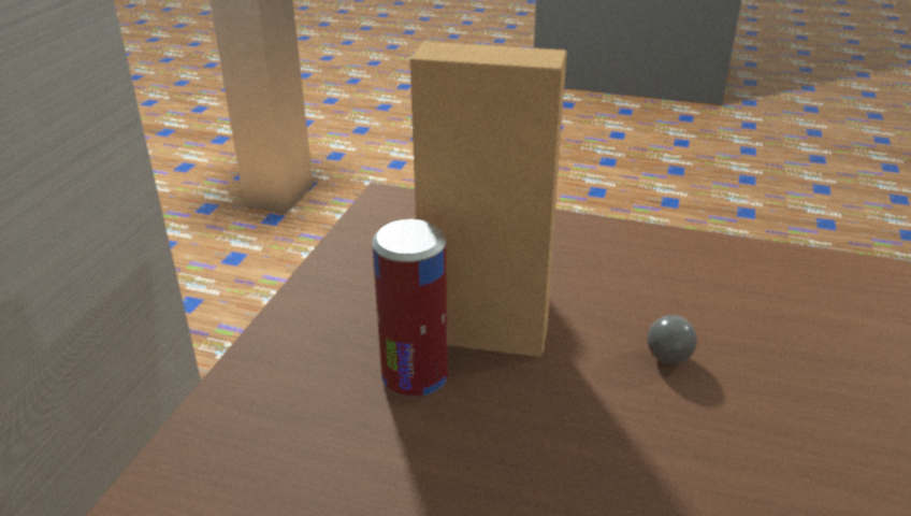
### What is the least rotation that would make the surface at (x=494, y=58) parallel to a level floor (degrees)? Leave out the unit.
0

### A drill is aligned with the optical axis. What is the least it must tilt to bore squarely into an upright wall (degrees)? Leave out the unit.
33

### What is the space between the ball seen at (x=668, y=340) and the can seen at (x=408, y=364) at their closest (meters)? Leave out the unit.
0.164

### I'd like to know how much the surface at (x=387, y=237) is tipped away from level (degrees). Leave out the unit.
0

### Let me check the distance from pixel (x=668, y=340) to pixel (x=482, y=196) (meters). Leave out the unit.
0.189

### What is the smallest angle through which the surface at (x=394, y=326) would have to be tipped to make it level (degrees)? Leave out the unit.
90

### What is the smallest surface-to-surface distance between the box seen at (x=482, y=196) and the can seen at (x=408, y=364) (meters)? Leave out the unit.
0.019

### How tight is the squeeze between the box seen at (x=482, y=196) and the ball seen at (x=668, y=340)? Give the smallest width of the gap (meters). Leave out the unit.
0.083

